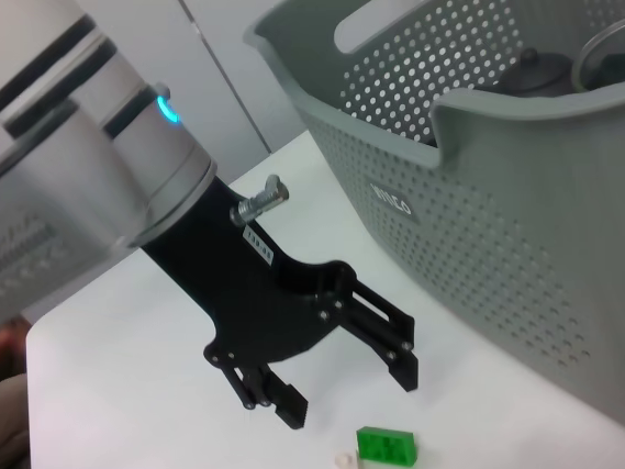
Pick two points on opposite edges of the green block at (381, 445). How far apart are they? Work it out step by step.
Actual size ≈ 3.4 cm
Edges: (357, 442), (415, 450)
Size in the image = √((415 − 357)² + (450 − 442)²) = 59 px
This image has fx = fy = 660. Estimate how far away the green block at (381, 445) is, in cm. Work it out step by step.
Depth = focal length × actual size / size in the image = 660 × 3.4 / 59 = 38.0 cm
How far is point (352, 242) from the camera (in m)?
0.554
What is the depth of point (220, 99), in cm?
83.2
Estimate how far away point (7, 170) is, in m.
0.228
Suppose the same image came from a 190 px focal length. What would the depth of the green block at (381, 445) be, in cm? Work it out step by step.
Depth = focal length × actual size / size in the image = 190 × 3.4 / 59 = 10.9 cm
